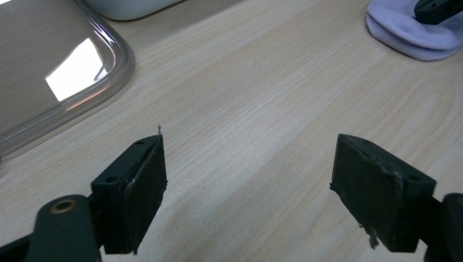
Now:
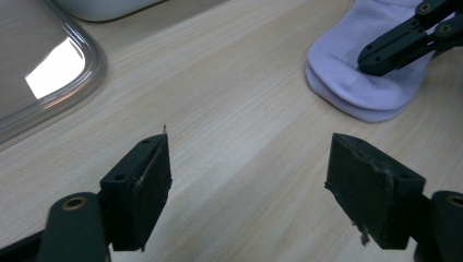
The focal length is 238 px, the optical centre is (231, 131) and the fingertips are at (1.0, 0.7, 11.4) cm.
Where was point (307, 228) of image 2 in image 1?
[334, 222]
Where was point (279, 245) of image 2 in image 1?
[305, 237]
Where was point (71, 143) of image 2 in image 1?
[104, 136]
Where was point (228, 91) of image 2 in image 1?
[252, 86]
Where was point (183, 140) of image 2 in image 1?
[210, 134]
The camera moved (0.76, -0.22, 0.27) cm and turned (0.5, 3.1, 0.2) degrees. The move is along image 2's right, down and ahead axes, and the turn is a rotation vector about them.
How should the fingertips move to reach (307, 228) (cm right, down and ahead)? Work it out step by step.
Same point in image 1: (334, 222)
Lens distortion: small
With the camera's turn undone = (334, 222) rotated by (-0.5, -3.1, -0.2) degrees = (320, 222)
Shift in x = 320 - 307 = 13 px
Pixels from centre = 320 - 231 = 89 px
Depth = (focal length * move right - pixels from centre * move ahead) / shift = (238 * 0.76 - 89 * 0.27) / 13 = (180.88 - 24.03) / 13 = 156.85 / 13 = 12.1 cm
Right of the camera = (x - centre x) * depth / focal length = (307 - 231) * 12.1 / 238 = 3.9 cm
Down from the camera = (y - centre y) * depth / focal length = (228 - 131) * 12.1 / 238 = 4.9 cm
Offset = (right, down, depth) - fingertips = (3.9, 4.9, 12.1) - (1.0, 0.7, 11.4) = (2.9, 4.2, 0.7) cm
If I closed now, would that point be between the fingertips? no
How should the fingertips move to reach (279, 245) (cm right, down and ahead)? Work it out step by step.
Same point in image 1: (305, 237)
Lens distortion: small
With the camera's turn undone = (305, 237) rotated by (-0.5, -3.1, -0.2) degrees = (292, 238)
Shift in x = 292 - 279 = 13 px
Pixels from centre = 292 - 231 = 61 px
Depth = (focal length * move right - pixels from centre * move ahead) / shift = (238 * 0.76 - 61 * 0.27) / 13 = (180.88 - 16.47) / 13 = 164.41 / 13 = 12.6 cm
Right of the camera = (x - centre x) * depth / focal length = (279 - 231) * 12.6 / 238 = 2.5 cm
Down from the camera = (y - centre y) * depth / focal length = (245 - 131) * 12.6 / 238 = 6.0 cm
Offset = (right, down, depth) - fingertips = (2.5, 6.0, 12.6) - (1.0, 0.7, 11.4) = (1.5, 5.3, 1.2) cm
If I closed now, would that point be between the fingertips? no
